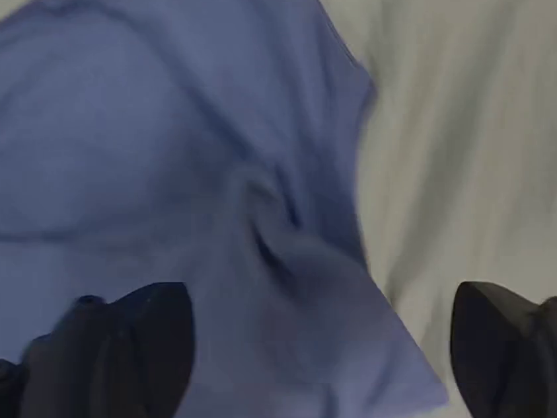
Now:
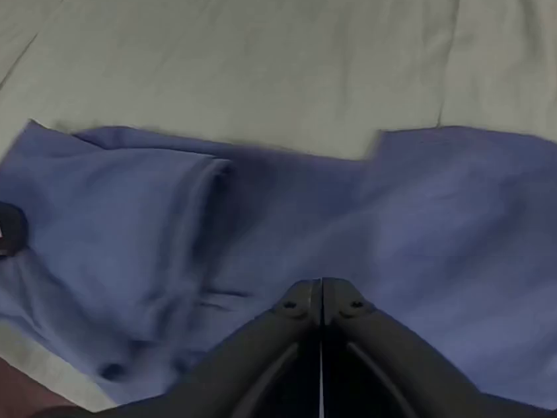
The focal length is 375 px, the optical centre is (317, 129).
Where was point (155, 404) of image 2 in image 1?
on the gripper
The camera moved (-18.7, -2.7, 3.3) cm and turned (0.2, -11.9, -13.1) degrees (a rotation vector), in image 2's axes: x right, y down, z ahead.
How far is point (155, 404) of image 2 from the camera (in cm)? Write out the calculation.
Same point in image 1: it moves with the camera, so can't triangulate
Estimated depth ≈ 5.2 cm
